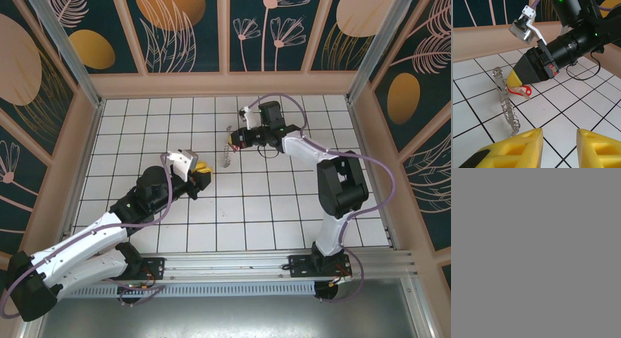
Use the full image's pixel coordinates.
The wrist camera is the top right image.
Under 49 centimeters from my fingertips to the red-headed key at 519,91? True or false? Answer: true
